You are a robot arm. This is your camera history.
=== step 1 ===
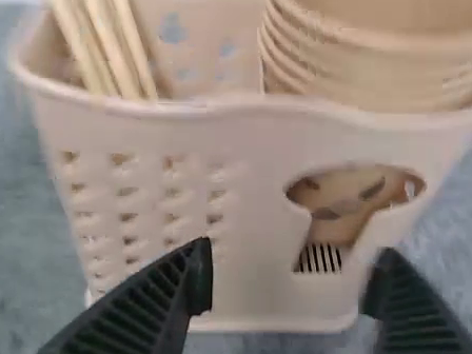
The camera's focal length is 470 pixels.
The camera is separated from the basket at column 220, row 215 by 176 millimeters.
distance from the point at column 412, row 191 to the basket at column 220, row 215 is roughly 70 millimeters
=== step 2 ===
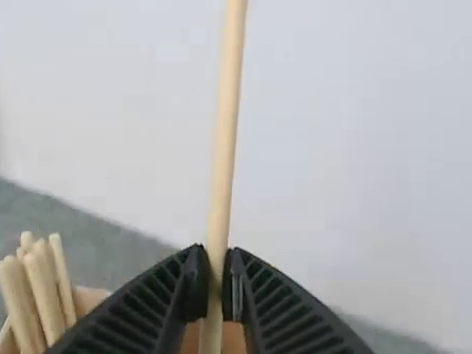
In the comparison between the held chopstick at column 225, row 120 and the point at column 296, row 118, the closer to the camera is the held chopstick at column 225, row 120.
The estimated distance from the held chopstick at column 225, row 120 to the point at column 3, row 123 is 517 millimeters.
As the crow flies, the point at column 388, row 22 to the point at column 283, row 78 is 100 millimeters.
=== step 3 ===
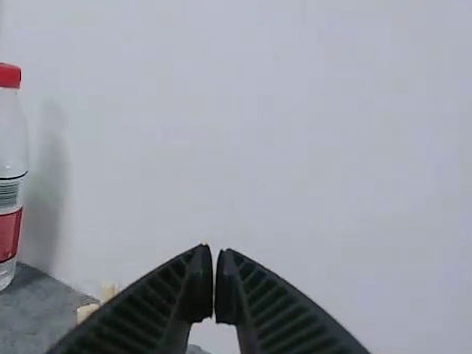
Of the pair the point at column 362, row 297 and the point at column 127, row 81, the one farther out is the point at column 127, row 81.
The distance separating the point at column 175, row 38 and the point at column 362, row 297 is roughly 298 millimeters.
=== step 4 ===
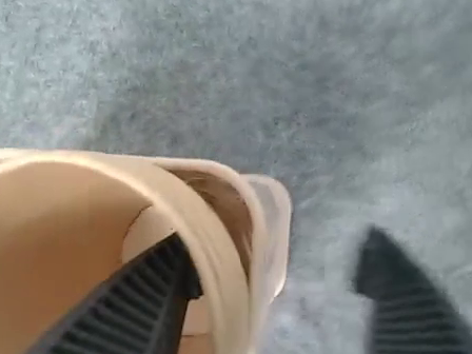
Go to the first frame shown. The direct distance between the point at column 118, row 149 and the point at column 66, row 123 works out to 17 millimeters.
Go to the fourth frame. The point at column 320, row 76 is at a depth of 273 millimeters.
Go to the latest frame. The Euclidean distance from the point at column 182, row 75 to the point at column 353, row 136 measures 110 millimeters.
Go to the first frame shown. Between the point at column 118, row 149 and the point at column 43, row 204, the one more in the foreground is the point at column 118, row 149.
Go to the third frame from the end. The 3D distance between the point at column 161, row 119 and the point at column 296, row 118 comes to 145 millimeters.
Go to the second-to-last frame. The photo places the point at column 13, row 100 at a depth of 462 millimeters.
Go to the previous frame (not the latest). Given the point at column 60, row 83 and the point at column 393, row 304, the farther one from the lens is the point at column 60, row 83.
